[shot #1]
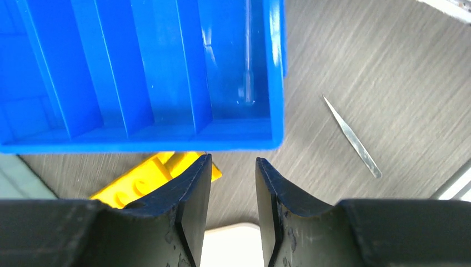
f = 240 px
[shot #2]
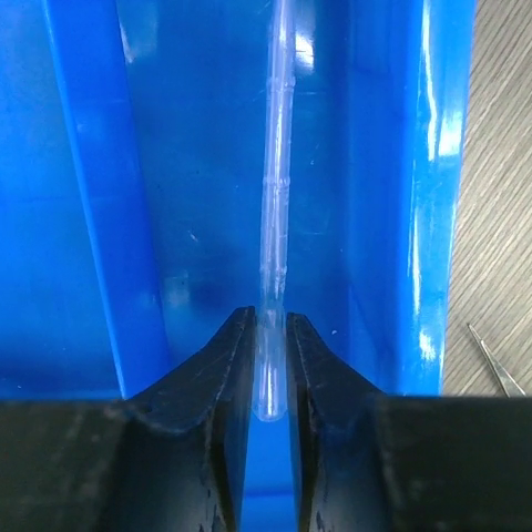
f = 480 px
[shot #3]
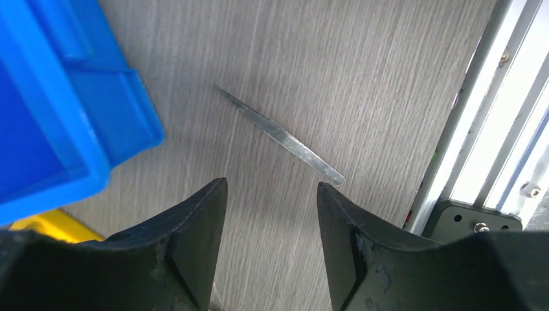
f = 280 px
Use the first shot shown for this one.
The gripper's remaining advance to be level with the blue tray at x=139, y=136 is 0.085 m.
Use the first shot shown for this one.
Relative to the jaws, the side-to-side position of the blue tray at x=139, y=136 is 0.106 m to the left.
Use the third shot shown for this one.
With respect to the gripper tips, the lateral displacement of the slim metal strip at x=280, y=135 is 0.006 m to the right.
